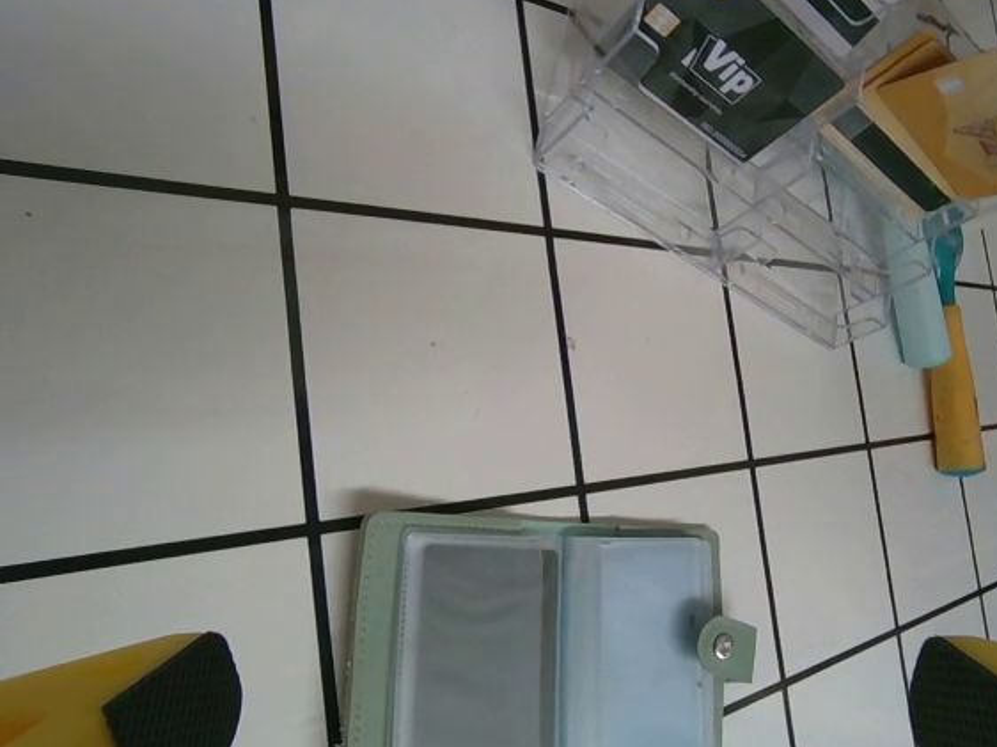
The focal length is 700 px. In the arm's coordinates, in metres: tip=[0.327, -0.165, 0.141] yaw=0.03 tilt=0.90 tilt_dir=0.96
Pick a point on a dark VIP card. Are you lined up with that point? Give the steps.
Dark VIP card: pixel (735, 71)
Where the gripper would land, going straight down: (288, 612)
Gap right in the picture: about 0.129 m
Gap up in the picture: about 0.194 m
Picture right, in the arm's axes = (cos(yaw), sin(yaw)) = (cos(0.03), sin(0.03)) = (1.000, 0.030)
Picture up, in the arm's axes = (-sin(yaw), cos(yaw)) = (-0.030, 1.000)
Move = gap right * picture right + gap up * picture up = 0.129 * (1.000, 0.030) + 0.194 * (-0.030, 1.000) = (0.123, 0.198) m
Target = tip + move = (0.327, -0.165) + (0.123, 0.198) = (0.450, 0.033) m
Distance to move = sqrt(0.123^2 + 0.198^2) = 0.233 m
Lined up (within 0.02 m)? 0.233 >= 0.02, so no
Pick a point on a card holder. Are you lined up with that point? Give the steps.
Card holder: pixel (541, 676)
Where the gripper would land, going straight down: (288, 612)
Gap right in the picture: about 0.081 m
Gap up in the picture: about -0.023 m
Picture right, in the arm's axes = (cos(yaw), sin(yaw)) = (cos(0.03), sin(0.03)) = (1.000, 0.030)
Picture up, in the arm's axes = (-sin(yaw), cos(yaw)) = (-0.030, 1.000)
Move = gap right * picture right + gap up * picture up = 0.081 * (1.000, 0.030) + (-0.023) * (-0.030, 1.000) = (0.082, -0.021) m
Target = tip + move = (0.327, -0.165) + (0.082, -0.021) = (0.409, -0.186) m
Distance to move = sqrt(0.082^2 + (-0.021)^2) = 0.085 m
Lined up (within 0.02 m)? 0.085 >= 0.02, so no
